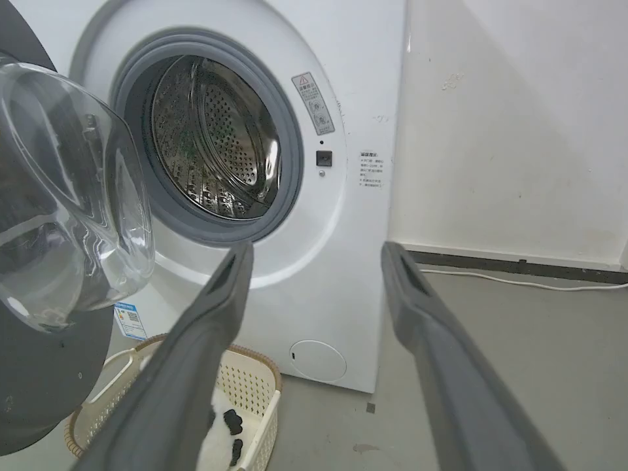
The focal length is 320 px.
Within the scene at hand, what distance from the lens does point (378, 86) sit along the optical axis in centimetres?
37.0

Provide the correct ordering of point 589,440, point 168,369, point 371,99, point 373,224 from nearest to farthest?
point 168,369
point 371,99
point 373,224
point 589,440

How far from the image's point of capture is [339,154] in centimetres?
43.5

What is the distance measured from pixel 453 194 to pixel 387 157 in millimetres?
613

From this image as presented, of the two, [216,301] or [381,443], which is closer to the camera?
[216,301]

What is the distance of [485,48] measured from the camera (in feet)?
2.457

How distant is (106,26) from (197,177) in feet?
1.195

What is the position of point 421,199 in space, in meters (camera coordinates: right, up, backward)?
(0.322, 0.108, -0.964)

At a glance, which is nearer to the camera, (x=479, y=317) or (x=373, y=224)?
(x=373, y=224)

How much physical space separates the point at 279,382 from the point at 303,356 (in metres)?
0.123

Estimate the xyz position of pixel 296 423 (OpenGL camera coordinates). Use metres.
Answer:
(-0.032, -0.356, -0.606)

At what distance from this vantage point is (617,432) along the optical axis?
1.826 ft

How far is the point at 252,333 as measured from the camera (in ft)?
2.050

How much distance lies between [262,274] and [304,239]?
0.372ft

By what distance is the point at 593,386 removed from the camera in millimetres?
642

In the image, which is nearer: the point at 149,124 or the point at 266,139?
the point at 149,124

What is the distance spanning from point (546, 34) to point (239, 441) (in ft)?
3.412

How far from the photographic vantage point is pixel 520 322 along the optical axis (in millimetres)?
816

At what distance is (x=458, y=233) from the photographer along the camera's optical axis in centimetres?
98.2

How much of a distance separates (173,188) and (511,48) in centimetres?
82.4

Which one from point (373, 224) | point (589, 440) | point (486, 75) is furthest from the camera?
point (486, 75)

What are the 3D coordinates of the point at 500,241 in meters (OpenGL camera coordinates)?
(0.558, -0.018, -0.959)

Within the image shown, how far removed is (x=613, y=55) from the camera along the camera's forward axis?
68.9 centimetres
